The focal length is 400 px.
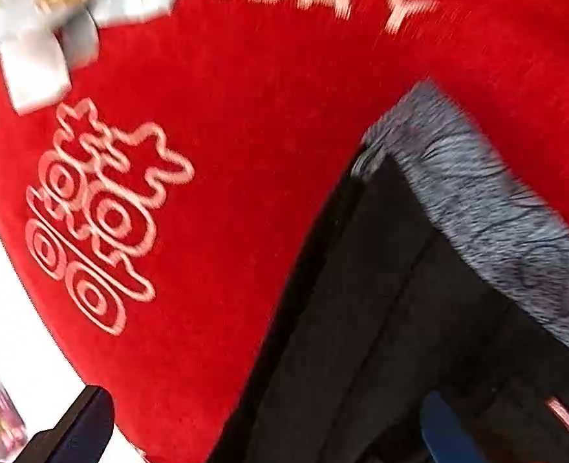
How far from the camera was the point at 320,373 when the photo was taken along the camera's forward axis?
124 mm

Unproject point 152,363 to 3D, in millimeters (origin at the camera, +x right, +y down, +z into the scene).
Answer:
(-100, 99, 280)

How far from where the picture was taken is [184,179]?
24.8cm

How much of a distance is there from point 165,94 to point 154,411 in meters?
0.242

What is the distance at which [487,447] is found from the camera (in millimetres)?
77

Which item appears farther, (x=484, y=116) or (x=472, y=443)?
(x=484, y=116)

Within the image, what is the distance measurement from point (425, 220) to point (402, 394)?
0.062 metres

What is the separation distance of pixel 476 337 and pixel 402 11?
0.160m

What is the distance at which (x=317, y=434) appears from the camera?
12.2 cm

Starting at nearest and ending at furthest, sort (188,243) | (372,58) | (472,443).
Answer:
(472,443) → (372,58) → (188,243)

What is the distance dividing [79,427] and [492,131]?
0.651ft

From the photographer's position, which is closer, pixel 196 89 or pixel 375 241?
pixel 375 241

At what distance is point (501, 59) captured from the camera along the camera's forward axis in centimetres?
16.2

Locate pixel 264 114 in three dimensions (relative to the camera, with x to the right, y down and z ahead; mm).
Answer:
(-11, -66, 220)

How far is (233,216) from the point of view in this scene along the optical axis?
0.770 feet

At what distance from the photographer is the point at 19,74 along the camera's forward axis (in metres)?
0.264

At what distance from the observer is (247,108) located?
0.224m

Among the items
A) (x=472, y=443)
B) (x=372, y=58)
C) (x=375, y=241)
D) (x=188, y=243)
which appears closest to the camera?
(x=472, y=443)

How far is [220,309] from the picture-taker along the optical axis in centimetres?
24.5

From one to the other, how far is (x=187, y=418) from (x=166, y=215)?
0.151 m

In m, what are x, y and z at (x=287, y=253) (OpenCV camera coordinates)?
(0.002, 0.012, 0.222)

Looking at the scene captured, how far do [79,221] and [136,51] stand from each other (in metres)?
0.146

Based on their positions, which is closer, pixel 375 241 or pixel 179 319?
pixel 375 241
